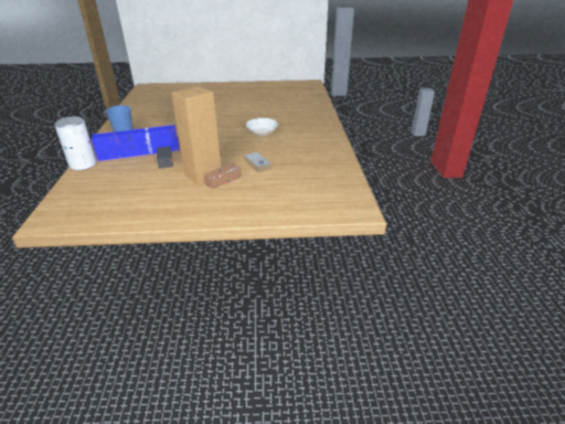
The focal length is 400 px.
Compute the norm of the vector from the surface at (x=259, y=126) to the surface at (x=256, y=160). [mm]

246 mm

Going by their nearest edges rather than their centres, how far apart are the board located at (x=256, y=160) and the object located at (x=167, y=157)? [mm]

187 mm

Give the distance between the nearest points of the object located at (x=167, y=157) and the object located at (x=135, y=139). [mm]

20 mm

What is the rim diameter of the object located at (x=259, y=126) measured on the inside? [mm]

91 mm

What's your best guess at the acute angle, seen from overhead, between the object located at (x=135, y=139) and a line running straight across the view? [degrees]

17°

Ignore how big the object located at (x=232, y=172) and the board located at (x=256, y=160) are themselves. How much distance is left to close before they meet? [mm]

45 mm

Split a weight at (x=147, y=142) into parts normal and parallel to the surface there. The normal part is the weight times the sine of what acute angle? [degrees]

0°

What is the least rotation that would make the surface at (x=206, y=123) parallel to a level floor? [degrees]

90°

